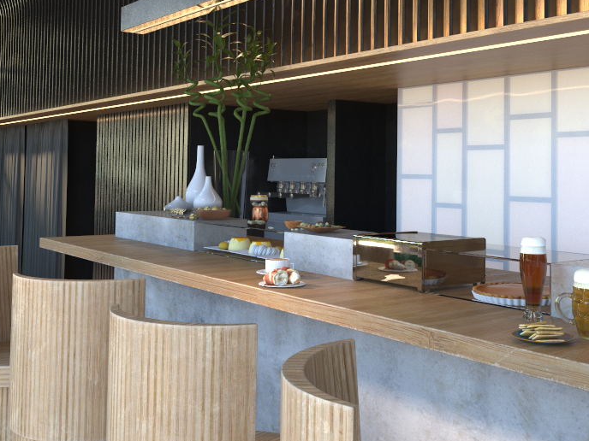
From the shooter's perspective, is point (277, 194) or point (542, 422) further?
point (277, 194)

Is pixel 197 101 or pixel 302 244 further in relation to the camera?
pixel 197 101

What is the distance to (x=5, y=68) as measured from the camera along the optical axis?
8.94 metres

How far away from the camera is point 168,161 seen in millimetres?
6658

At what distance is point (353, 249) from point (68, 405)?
110cm

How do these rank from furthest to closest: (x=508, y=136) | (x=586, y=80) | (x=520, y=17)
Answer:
(x=508, y=136), (x=586, y=80), (x=520, y=17)

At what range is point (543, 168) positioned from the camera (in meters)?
4.07

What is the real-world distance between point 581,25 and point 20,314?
2210mm

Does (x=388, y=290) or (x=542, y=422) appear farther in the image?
(x=388, y=290)

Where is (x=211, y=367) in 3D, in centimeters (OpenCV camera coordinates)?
(-18, 31, 170)

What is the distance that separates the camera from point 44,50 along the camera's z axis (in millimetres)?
7788

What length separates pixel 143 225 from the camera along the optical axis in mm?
4418

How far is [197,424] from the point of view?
5.61 ft

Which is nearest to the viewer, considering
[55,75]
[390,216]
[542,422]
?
[542,422]

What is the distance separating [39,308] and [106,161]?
5585 mm

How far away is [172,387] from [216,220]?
7.36ft

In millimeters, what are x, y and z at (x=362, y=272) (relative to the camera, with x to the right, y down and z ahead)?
(252, 188, 2820)

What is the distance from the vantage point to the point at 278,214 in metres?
6.51

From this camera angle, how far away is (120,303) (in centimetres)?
239

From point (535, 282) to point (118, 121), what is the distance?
609cm

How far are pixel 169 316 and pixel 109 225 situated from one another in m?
3.80

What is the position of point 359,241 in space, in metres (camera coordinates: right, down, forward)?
(0.24, 0.08, 2.83)

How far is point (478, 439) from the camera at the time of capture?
241 centimetres
